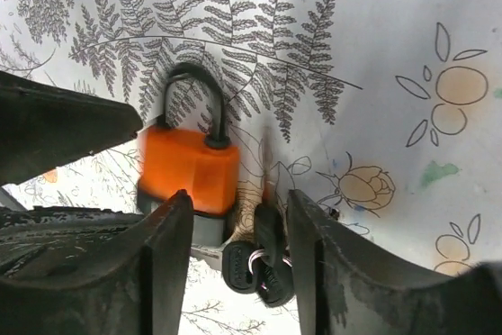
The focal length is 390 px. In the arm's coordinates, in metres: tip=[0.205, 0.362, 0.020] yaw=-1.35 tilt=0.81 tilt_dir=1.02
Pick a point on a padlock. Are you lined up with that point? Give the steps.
Padlock: at (191, 159)
Where the gripper would land if it went straight down: (261, 185)
Error right in the image ≈ -0.018 m
Error up in the image ≈ 0.013 m
Image right, in the arm's axes = (cos(yaw), sin(yaw)) = (cos(-1.35), sin(-1.35)) = (0.219, -0.976)
Image up, in the arm's axes = (-sin(yaw), cos(yaw)) = (0.976, 0.219)
Move = error right · image right + error up · image up = -0.018 · (0.219, -0.976) + 0.013 · (0.976, 0.219) = (0.009, 0.020) m
Goal = tip + move = (0.205, 0.362) + (0.009, 0.020) = (0.214, 0.382) m
Distance to move = √(0.009² + 0.020²) = 0.022 m
Lined up (within 0.02 m)? 0.022 ≥ 0.02, so no
